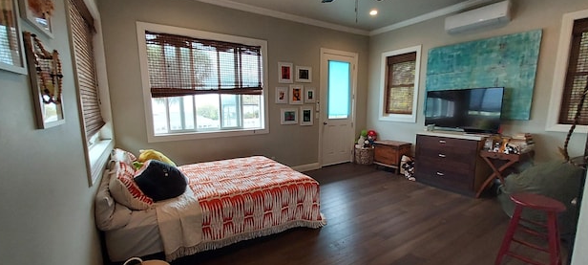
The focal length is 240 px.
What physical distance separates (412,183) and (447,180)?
476 millimetres

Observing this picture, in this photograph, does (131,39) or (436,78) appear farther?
(436,78)

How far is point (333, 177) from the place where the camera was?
410 centimetres

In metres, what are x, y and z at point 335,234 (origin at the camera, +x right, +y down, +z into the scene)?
(0.40, 0.98, 2.35)

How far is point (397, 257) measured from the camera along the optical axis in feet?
6.60

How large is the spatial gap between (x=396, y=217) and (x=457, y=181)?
1349mm

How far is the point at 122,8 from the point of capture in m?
2.81

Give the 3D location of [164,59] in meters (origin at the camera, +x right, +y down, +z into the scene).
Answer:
(-1.65, -0.92, 3.10)

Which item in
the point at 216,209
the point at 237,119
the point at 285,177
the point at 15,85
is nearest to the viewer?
the point at 15,85

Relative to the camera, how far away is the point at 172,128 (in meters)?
3.29

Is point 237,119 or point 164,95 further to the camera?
point 237,119

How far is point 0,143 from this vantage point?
0.64 m

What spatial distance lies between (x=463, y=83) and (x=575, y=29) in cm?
117

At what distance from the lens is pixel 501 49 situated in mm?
3245

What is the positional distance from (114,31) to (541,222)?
15.7ft

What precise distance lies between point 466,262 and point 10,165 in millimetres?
2687

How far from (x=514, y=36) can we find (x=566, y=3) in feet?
1.65

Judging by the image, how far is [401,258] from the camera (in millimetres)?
2001

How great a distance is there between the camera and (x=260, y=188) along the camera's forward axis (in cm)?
223

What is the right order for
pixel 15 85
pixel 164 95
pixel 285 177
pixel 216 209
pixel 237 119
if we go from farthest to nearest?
pixel 237 119
pixel 164 95
pixel 285 177
pixel 216 209
pixel 15 85

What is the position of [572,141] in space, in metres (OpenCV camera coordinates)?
(3.21, 0.10, 2.82)

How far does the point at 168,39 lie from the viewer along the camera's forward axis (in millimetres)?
3094

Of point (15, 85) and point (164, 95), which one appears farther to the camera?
point (164, 95)
